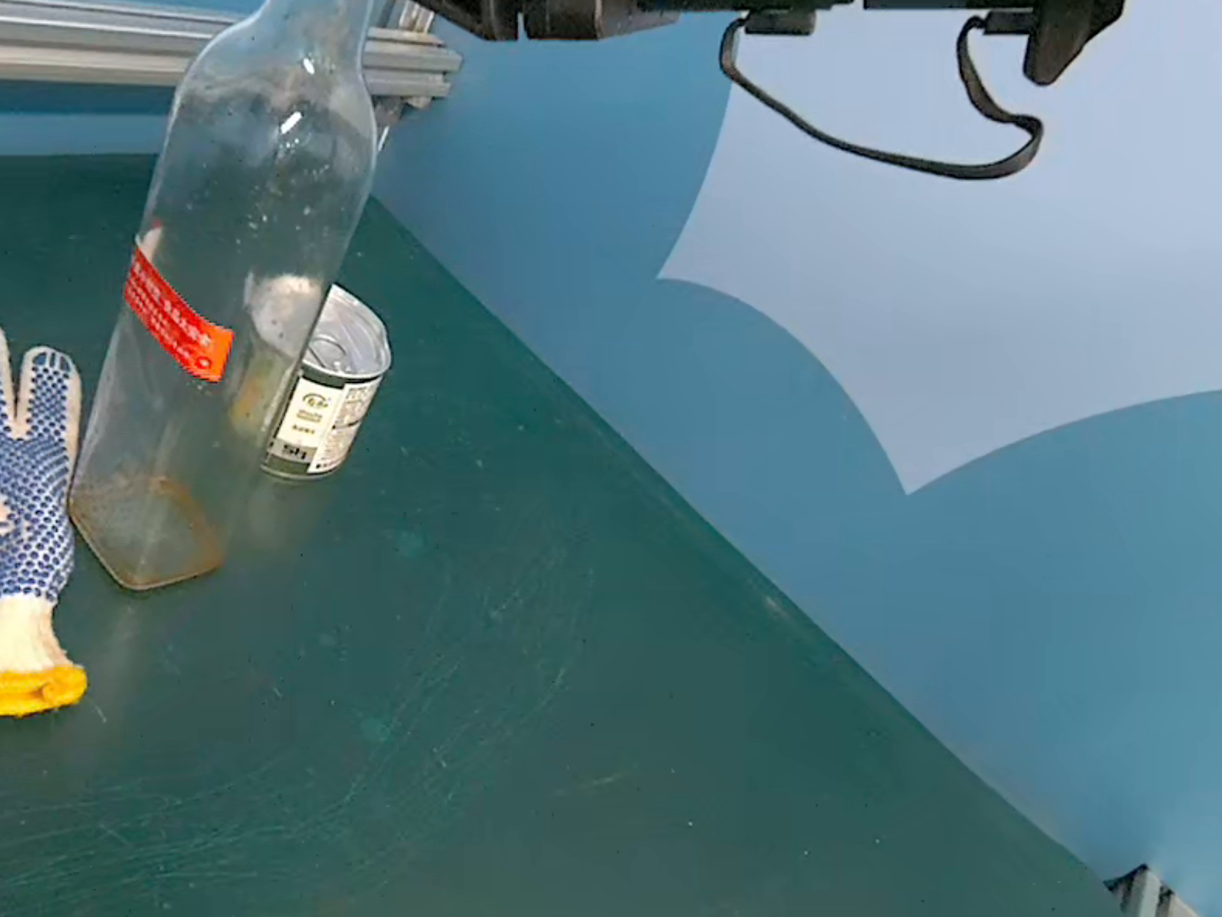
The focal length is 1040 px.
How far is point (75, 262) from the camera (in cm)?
52.5
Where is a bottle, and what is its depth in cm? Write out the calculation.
Location: (262, 174)
Edges: (133, 244), (326, 299)
Size in the image = √((326 − 133)² + (299 − 244)²) = 201 px
Real size ≈ 6.5 cm
Depth = focal length × real size ÷ size in the image = 1040 × 6.5 ÷ 201 = 33.6 cm
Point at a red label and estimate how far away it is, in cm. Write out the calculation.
Location: (189, 335)
Edges: (127, 277), (225, 366)
Size in the image = √((225 − 127)² + (366 − 277)²) = 132 px
Real size ≈ 4.5 cm
Depth = focal length × real size ÷ size in the image = 1040 × 4.5 ÷ 132 = 35.5 cm
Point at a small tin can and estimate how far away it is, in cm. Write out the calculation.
Location: (345, 368)
Edges: (300, 477), (367, 308)
Size in the image = √((367 − 300)² + (477 − 308)²) = 182 px
Real size ≈ 8.3 cm
Depth = focal length × real size ÷ size in the image = 1040 × 8.3 ÷ 182 = 47.4 cm
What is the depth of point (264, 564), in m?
0.453
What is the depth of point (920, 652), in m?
0.650
